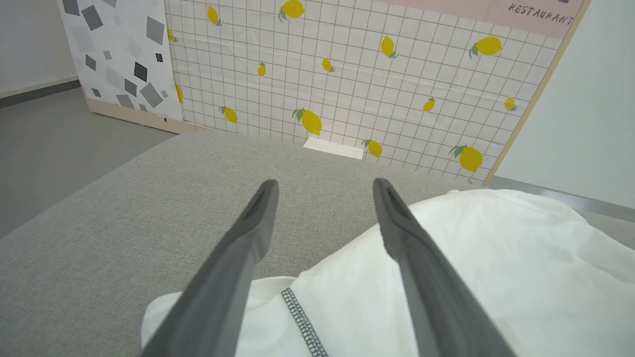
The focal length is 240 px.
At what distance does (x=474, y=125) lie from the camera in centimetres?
80.8

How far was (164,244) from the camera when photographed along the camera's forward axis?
22.6 cm

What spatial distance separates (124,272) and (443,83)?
88.1cm

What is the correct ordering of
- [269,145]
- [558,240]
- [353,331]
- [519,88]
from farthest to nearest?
[519,88] → [269,145] → [558,240] → [353,331]

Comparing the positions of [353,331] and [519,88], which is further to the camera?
[519,88]

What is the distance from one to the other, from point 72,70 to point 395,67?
1811 millimetres

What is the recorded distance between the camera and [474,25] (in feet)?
2.224

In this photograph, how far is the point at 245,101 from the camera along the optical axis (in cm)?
96.1

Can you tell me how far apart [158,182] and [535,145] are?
128.9 centimetres

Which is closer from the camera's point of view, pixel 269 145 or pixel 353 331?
pixel 353 331

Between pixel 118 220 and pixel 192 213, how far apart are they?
0.073m

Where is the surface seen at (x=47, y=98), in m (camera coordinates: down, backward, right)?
(-0.400, -1.308, -1.532)

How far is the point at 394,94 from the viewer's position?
82.3 cm

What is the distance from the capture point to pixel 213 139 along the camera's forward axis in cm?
42.2

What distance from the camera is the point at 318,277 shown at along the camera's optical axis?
19.0 cm

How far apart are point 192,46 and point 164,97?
27.4 cm

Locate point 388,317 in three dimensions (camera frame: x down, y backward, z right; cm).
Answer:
(11.1, -18.0, 5.4)

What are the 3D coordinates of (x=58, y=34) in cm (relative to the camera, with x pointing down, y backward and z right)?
(-73.0, -123.8, -140.2)

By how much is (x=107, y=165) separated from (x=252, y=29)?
727mm

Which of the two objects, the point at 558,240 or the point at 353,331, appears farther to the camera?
the point at 558,240

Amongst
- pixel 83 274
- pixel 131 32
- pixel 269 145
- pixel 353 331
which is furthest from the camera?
pixel 131 32

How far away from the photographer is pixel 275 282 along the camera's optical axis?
198mm

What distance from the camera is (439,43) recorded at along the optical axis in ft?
2.364
